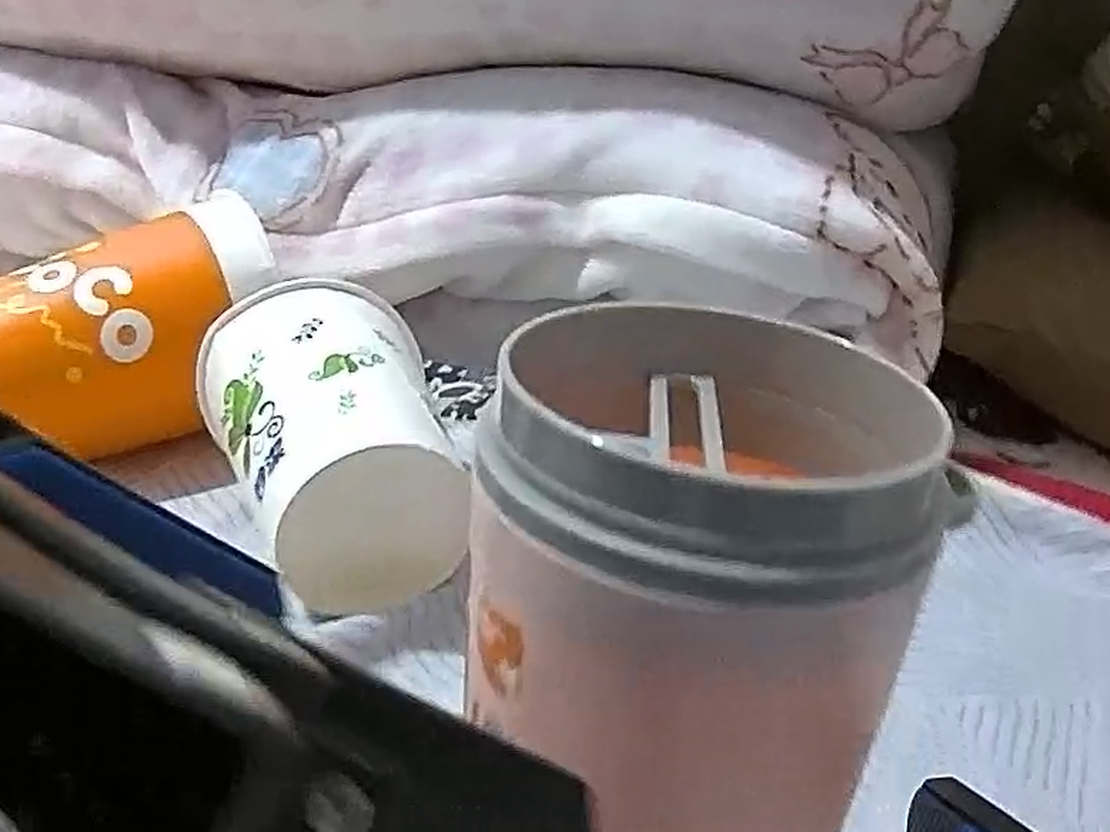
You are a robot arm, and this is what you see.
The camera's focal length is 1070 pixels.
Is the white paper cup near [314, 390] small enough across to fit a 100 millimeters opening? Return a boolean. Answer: True
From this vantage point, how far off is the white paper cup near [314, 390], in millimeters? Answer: 252 millimeters.
